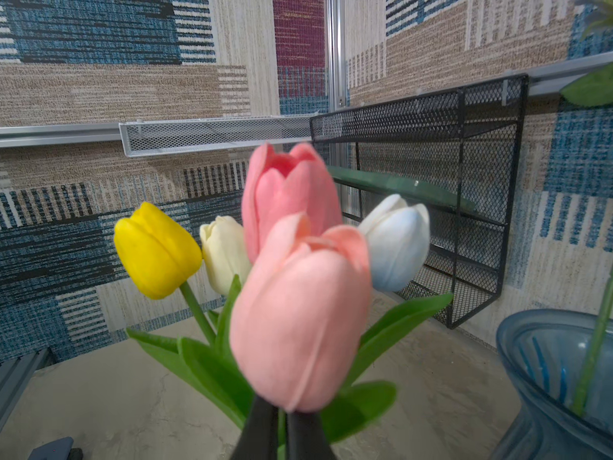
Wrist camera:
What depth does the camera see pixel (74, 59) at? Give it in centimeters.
Around 41.5 cm.

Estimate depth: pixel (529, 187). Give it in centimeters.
Around 40.2 cm.

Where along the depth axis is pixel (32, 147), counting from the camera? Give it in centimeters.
Around 41.3 cm.

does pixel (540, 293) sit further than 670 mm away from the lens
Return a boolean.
False

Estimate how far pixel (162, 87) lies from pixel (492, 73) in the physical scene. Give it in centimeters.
Around 56.9 cm.

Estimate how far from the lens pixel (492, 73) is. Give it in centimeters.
Around 40.3 cm.

